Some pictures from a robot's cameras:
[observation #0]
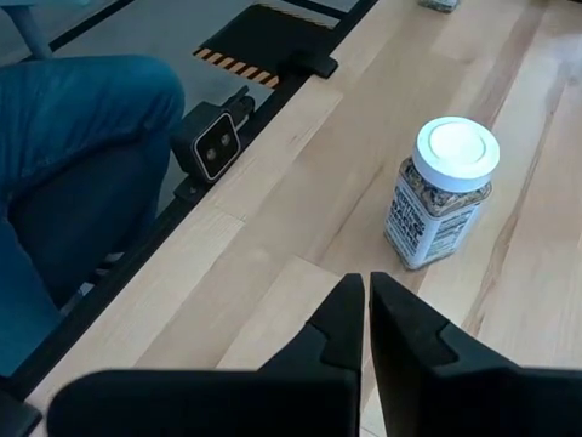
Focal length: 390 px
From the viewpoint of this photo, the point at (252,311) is 27.4 centimetres away.
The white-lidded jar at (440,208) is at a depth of 21.2 centimetres.
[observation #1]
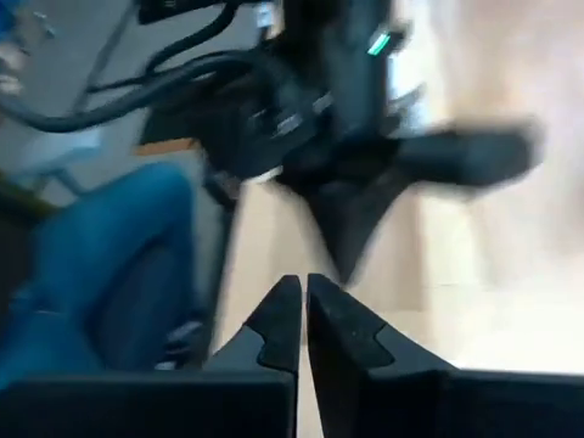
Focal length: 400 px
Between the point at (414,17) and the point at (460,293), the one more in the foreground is the point at (460,293).
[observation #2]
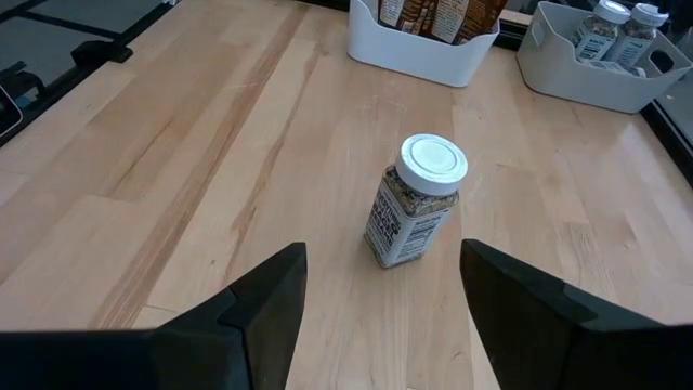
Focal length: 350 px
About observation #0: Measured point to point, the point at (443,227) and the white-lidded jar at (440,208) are 2.3 centimetres apart.
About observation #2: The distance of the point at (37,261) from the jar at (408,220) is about 26.5 centimetres.
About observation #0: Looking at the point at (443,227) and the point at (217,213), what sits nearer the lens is the point at (443,227).
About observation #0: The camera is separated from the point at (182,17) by 198.0 centimetres.
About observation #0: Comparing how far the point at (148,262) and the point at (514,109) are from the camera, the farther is the point at (514,109).
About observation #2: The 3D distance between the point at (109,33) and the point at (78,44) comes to 4.1 centimetres.
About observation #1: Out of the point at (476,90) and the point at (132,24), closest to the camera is the point at (476,90).
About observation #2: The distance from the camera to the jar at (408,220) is 23.6 centimetres.
